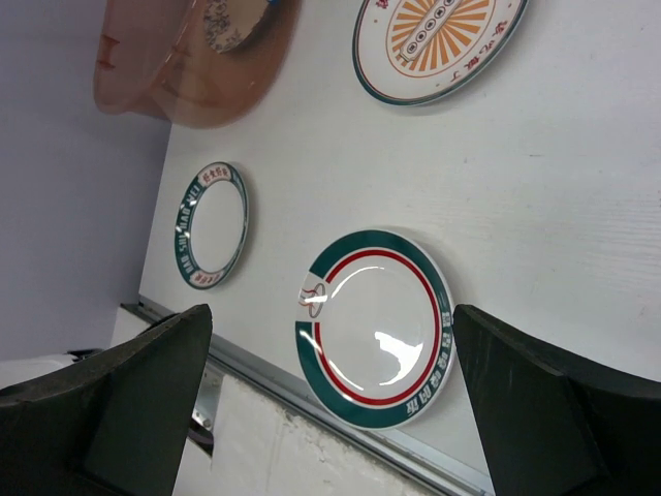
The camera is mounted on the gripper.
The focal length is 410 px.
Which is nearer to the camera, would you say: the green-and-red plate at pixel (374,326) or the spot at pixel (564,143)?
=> spot at pixel (564,143)
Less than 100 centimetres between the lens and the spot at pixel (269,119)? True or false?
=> true
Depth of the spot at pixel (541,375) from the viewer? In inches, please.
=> 3.4
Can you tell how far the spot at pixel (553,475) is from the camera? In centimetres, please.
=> 8.3
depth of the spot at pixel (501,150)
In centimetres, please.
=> 35.8
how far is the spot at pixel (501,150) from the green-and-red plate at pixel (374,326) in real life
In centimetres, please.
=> 20.8
